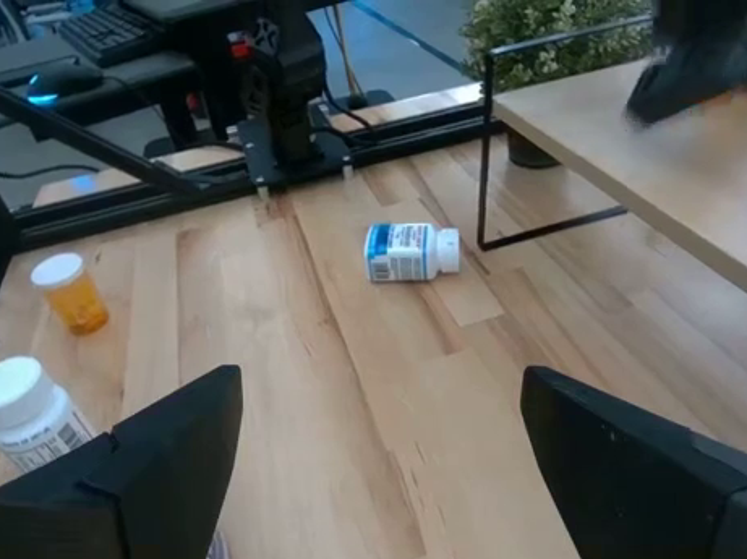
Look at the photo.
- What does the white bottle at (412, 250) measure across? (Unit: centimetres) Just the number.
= 5.1
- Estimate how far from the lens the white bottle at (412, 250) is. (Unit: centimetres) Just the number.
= 46.0
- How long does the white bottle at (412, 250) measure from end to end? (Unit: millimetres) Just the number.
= 83
